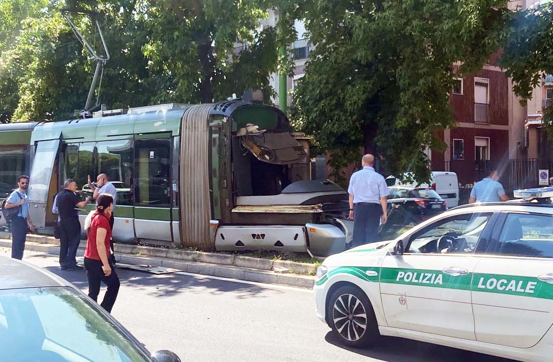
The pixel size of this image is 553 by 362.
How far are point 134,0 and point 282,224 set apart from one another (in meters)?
11.8

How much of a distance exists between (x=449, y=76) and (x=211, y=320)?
8.92 meters

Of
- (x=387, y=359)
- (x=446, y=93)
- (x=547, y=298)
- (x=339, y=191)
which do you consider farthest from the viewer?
(x=446, y=93)

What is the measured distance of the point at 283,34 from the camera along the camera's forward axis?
47.8ft

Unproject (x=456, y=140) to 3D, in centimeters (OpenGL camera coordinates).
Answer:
(887, 200, -3042)

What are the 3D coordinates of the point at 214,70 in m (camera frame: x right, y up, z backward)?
(-1.83, 3.25, -18.20)

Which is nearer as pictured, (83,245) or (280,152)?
(280,152)

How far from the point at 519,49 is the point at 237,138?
5.55 metres

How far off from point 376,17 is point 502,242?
7.64 metres

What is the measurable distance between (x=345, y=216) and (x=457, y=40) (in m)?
3.86

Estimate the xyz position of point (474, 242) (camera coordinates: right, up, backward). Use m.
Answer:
(1.76, -0.55, -5.48)

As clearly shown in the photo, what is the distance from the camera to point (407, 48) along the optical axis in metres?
12.4

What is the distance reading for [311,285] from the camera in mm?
9570

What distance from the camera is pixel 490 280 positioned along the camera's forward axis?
16.7 feet

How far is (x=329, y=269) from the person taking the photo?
6516 millimetres

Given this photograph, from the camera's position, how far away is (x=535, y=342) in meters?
4.82

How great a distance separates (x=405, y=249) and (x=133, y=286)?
17.5 ft

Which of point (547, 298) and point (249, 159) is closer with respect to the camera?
point (547, 298)

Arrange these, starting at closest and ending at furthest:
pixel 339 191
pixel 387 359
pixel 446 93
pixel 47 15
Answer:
pixel 387 359 → pixel 339 191 → pixel 446 93 → pixel 47 15

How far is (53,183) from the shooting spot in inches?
614

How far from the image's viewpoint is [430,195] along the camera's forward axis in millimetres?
18531

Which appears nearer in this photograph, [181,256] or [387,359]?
[387,359]

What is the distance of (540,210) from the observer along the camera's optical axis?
5129 millimetres
